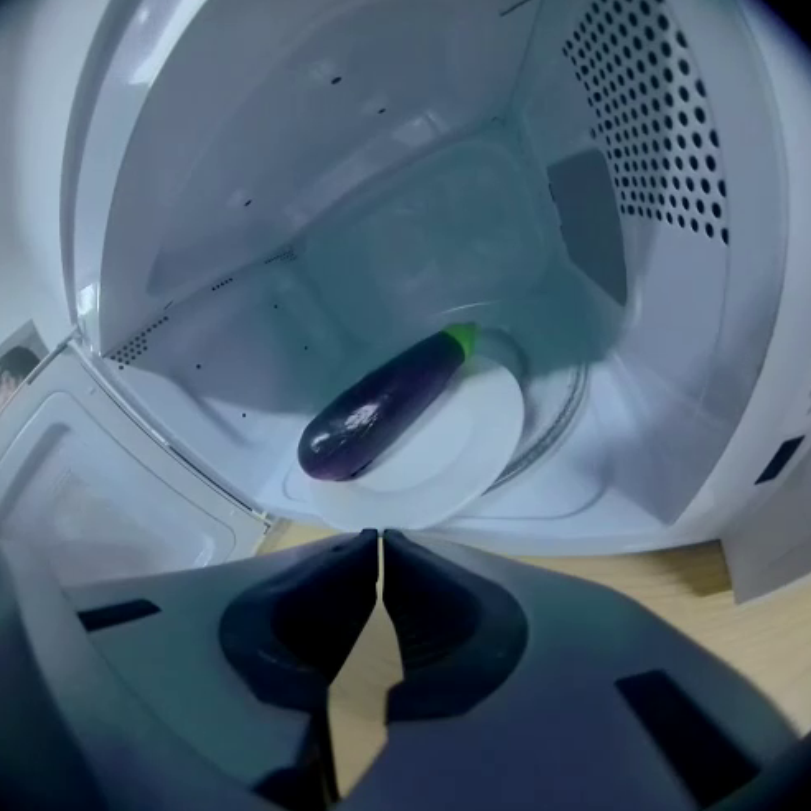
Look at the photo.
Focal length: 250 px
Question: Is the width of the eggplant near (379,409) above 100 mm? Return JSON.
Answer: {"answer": false}

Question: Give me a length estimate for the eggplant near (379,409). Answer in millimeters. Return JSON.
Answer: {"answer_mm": 156}

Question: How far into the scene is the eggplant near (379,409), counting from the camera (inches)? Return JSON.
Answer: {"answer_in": 6.0}

